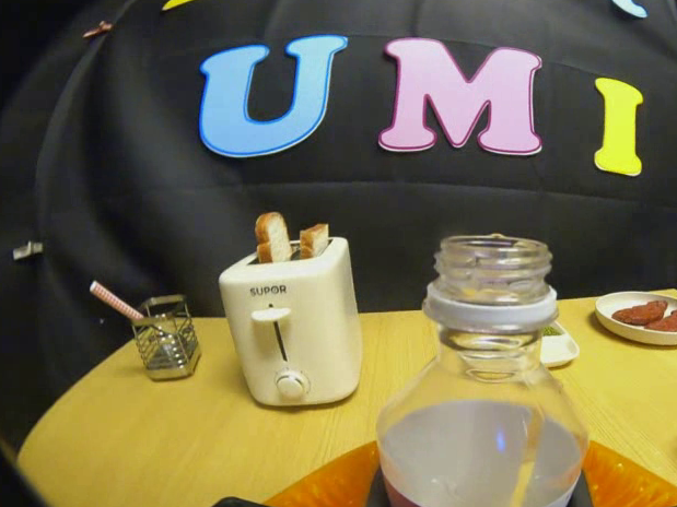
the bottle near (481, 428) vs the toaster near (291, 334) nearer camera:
the bottle
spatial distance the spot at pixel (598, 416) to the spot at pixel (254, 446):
0.333 metres
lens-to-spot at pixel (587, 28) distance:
0.601 metres
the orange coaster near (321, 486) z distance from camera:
0.093 metres
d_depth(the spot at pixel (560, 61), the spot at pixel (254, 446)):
0.338 metres
